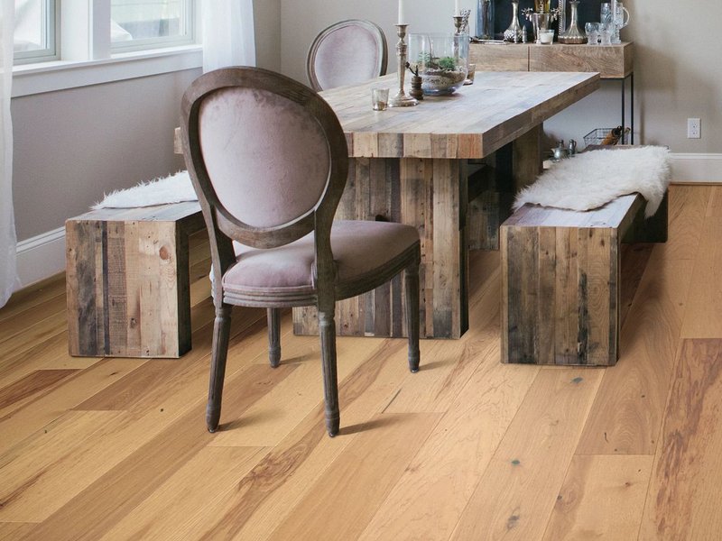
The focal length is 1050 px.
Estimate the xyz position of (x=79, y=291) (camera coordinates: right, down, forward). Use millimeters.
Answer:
(-844, 64, 3141)

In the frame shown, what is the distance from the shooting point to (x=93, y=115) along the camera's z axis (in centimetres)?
441

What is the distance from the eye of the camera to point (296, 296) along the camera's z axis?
249 cm

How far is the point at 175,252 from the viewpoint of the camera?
3.09m

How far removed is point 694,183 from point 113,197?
358 cm

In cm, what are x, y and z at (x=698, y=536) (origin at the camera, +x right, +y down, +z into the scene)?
(64, 50, 198)

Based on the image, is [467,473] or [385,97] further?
[385,97]

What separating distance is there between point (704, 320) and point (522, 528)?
158 centimetres

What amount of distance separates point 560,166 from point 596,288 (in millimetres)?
1061

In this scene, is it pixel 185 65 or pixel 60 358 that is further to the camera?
pixel 185 65

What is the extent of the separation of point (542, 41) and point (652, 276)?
81.6 inches

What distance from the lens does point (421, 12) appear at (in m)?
6.18

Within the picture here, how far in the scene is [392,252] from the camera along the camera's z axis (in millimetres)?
2725

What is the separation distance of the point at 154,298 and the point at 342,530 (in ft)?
4.21

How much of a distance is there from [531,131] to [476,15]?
6.26 ft

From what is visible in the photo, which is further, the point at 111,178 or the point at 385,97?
the point at 111,178

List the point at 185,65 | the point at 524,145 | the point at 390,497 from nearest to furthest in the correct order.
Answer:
the point at 390,497
the point at 524,145
the point at 185,65

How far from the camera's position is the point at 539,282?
3.00 m

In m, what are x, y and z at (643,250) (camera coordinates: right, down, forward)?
(1.17, -0.08, 4.35)

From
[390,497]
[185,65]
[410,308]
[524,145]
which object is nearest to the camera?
[390,497]

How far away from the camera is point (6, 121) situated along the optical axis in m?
3.55

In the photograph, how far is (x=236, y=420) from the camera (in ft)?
8.71

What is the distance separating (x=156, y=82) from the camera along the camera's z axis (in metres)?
4.97
